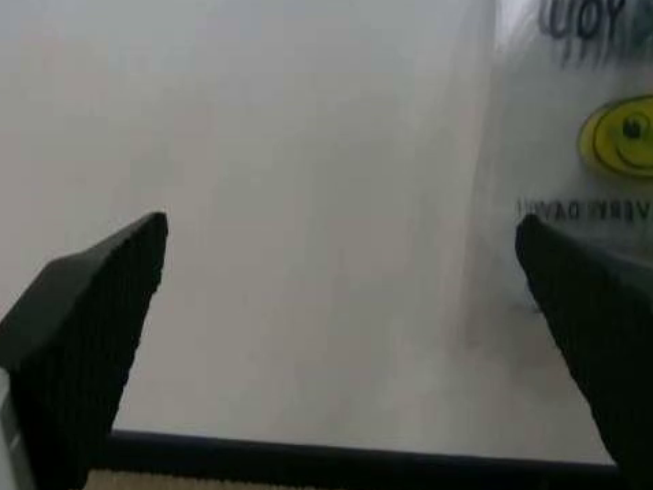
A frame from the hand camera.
sensor-to-point at (x=269, y=140) distance (mm): 488
sensor-to-point at (x=618, y=11) distance (mm): 415
sensor-to-bag at pixel (x=612, y=103) distance (mm): 438
sensor-to-point at (x=295, y=392) distance (mm): 574
sensor-to-point at (x=310, y=375) distance (mm): 567
sensor-to-wall at pixel (x=277, y=170) distance (mm): 496
the point at (x=108, y=475) z distance from camera (mm): 612
depth reading for the point at (x=603, y=215) (mm): 461
